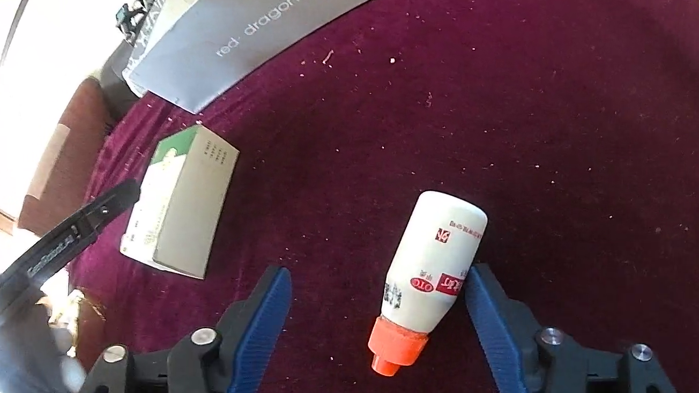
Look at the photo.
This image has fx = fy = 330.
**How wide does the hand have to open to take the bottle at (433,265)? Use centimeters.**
About 2.5cm across.

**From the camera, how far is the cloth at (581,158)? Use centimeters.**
Around 10.9cm.

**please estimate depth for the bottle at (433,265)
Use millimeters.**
100mm.

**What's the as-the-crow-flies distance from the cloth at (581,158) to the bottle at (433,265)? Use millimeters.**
It comes to 71mm.

